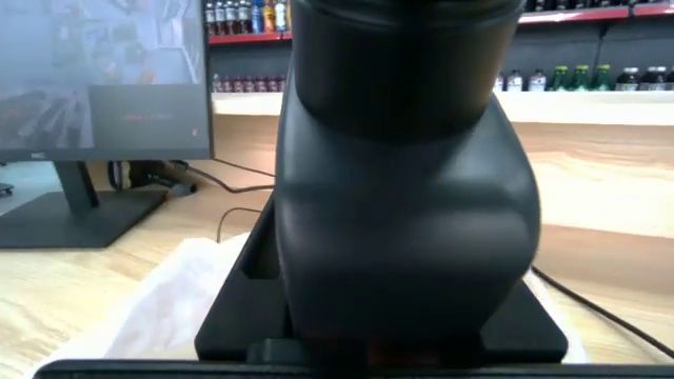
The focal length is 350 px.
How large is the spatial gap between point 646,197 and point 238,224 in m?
0.497

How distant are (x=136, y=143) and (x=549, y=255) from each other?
1.691 ft

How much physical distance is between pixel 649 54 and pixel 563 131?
1.527m

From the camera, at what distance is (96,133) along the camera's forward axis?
1.440 ft

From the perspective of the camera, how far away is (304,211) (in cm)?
5.3

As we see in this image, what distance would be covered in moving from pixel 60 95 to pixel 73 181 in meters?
0.123

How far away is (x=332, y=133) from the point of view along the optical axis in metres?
0.057

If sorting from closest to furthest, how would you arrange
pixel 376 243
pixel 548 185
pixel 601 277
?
pixel 376 243
pixel 601 277
pixel 548 185

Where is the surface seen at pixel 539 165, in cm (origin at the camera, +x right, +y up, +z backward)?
(25.0, 2.8, -42.3)

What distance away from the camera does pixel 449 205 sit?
0.053 meters

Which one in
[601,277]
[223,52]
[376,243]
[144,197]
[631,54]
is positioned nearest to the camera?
[376,243]

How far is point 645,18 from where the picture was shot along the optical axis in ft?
4.614

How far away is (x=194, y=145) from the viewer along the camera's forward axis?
44.3cm

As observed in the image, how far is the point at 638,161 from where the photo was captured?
38.4 centimetres

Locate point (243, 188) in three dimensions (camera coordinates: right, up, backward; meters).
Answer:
(-0.151, -0.001, -0.561)

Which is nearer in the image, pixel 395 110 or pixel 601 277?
pixel 395 110

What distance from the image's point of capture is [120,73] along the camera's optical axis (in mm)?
428

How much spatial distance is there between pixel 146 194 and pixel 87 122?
5.85 inches

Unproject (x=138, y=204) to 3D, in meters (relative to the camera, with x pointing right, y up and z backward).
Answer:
(-0.297, -0.024, -0.514)

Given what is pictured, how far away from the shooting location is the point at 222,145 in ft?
1.857

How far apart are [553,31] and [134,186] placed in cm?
174.4

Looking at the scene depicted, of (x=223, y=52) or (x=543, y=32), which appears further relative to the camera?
(x=223, y=52)

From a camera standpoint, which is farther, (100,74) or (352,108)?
(100,74)
